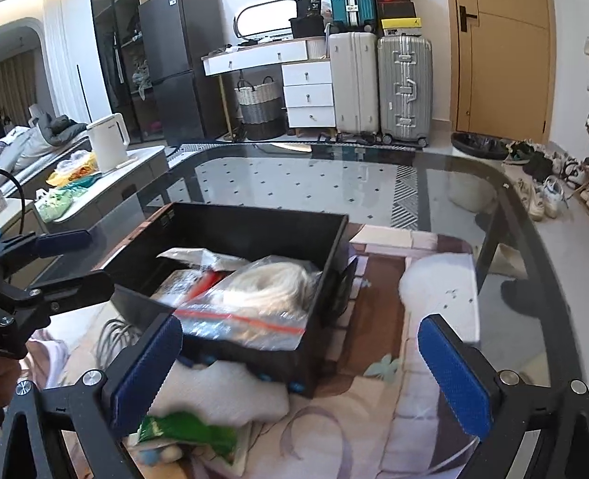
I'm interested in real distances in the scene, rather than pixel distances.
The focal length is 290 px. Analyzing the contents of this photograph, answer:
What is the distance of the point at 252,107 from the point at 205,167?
1.640 m

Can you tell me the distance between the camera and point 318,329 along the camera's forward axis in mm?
168

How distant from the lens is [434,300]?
0.231 meters

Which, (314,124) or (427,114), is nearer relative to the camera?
(427,114)

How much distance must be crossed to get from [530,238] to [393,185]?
22.6 centimetres

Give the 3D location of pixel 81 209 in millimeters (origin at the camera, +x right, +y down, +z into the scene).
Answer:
(-713, -97, 763)

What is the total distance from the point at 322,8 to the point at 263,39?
0.502 metres

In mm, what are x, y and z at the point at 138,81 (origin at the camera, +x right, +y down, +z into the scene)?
(-1496, -1500, 2146)

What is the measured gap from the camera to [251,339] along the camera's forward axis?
13.4 centimetres

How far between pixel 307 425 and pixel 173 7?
2.547m

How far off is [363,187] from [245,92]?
1.859m

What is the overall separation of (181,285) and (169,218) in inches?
3.00

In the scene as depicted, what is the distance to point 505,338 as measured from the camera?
0.185 m

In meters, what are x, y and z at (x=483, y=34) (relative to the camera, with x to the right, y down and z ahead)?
(1.410, -1.537, 1.380)

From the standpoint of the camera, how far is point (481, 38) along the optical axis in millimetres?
1411

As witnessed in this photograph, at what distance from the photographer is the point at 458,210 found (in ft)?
1.148

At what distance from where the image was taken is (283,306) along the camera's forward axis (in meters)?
0.155

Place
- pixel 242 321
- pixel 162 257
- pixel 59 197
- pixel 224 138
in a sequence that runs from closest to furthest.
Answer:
pixel 242 321
pixel 162 257
pixel 59 197
pixel 224 138

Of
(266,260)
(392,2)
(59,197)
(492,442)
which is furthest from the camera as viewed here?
(392,2)

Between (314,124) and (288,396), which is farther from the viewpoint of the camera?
(314,124)

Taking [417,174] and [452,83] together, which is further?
[452,83]

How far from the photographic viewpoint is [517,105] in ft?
5.246

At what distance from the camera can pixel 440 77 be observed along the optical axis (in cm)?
175.6
